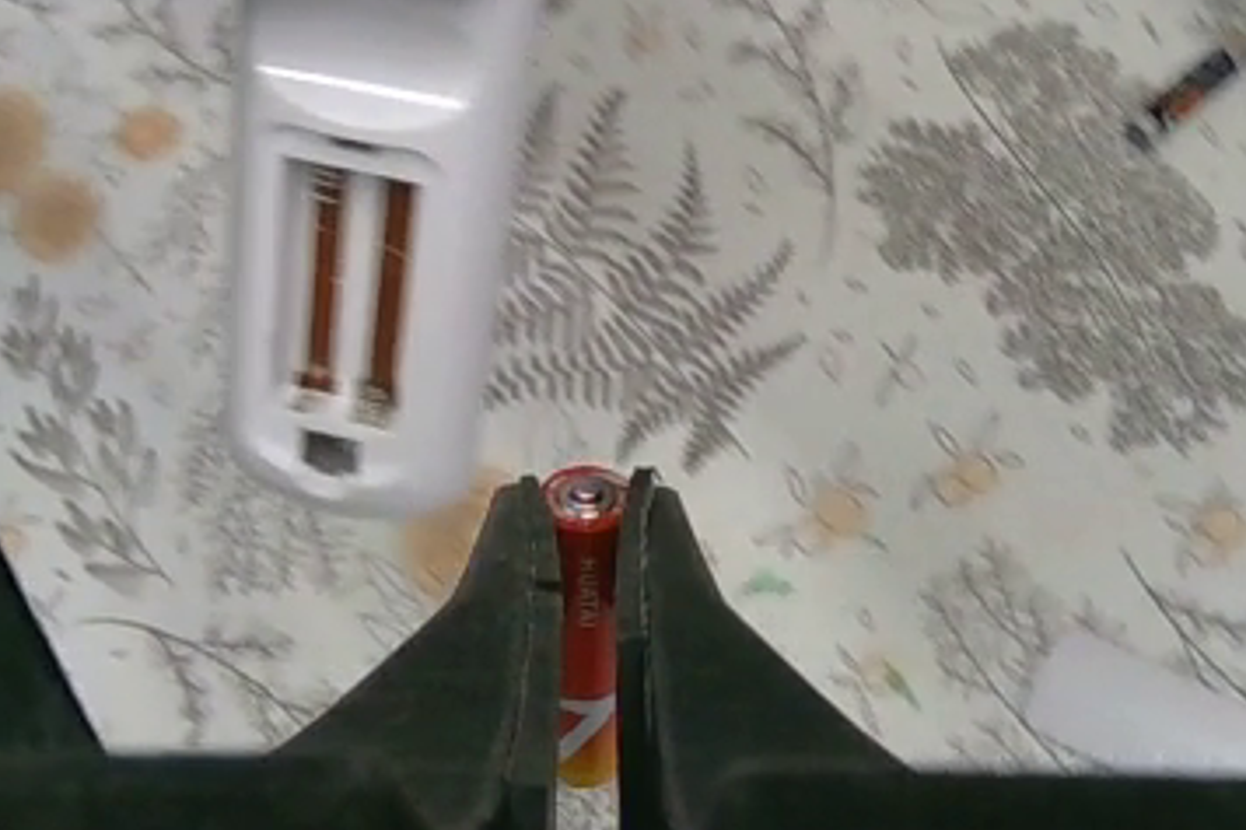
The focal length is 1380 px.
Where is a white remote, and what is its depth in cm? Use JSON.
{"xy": [379, 134], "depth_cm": 20.1}
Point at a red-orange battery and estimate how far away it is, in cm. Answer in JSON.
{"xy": [582, 495], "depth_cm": 13.9}
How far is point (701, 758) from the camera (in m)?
0.078
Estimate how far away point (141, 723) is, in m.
0.369
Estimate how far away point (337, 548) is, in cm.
37.7
